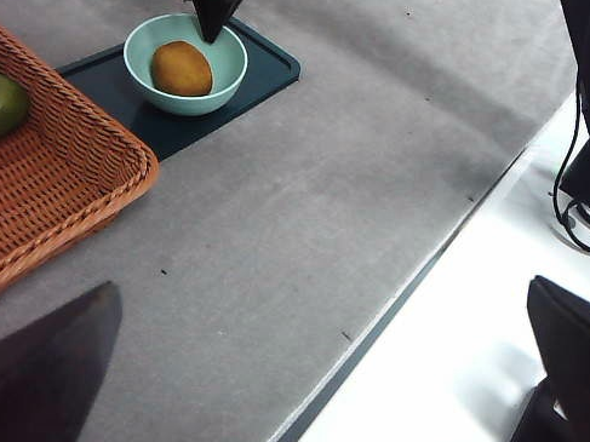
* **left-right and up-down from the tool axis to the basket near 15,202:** left by 0.26 m; down by 0.12 m
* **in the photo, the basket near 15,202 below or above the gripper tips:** above
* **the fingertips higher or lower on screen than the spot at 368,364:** higher
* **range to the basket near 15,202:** 0.46 m
